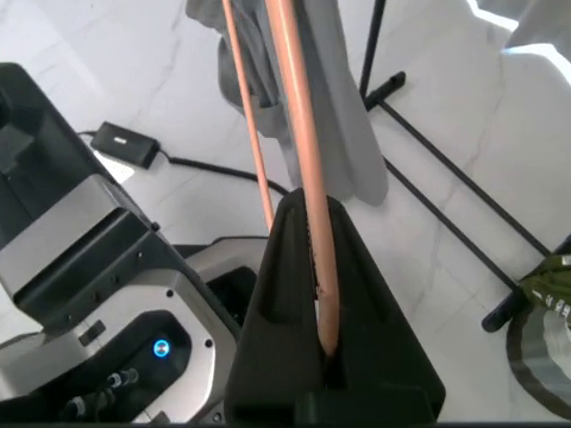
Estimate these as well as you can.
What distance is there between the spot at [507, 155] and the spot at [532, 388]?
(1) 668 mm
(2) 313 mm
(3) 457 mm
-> (1) 668 mm
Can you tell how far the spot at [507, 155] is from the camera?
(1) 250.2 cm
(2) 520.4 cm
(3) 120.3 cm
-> (3) 120.3 cm
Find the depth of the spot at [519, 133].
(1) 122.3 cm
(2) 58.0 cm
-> (1) 122.3 cm
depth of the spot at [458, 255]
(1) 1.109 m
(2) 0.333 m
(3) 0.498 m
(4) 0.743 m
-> (1) 1.109 m
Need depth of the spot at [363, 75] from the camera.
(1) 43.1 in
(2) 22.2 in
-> (1) 43.1 in
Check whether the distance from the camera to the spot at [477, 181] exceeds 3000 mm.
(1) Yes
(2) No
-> (2) No
